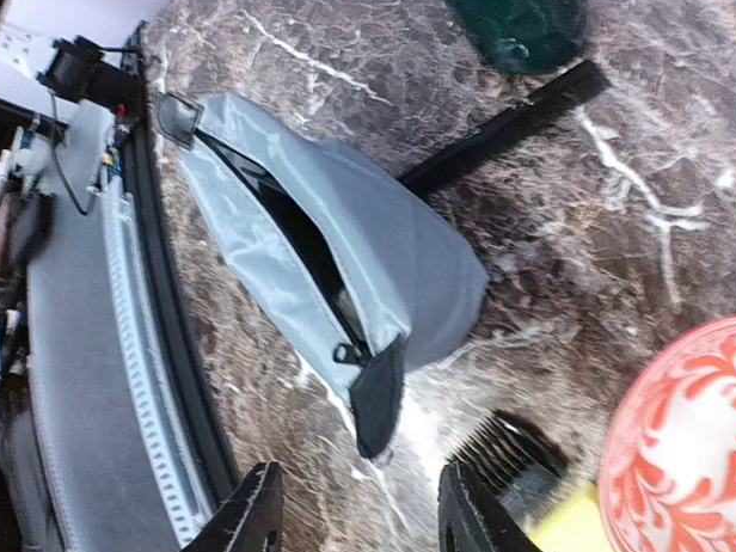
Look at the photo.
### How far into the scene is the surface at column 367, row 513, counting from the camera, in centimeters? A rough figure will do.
23 cm

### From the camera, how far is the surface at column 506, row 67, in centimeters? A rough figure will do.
22 cm

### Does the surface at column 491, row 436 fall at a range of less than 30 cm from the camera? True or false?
True

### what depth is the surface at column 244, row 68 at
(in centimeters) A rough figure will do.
36 cm

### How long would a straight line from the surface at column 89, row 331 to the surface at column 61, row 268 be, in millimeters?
179 mm

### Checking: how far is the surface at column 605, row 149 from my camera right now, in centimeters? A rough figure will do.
20 cm

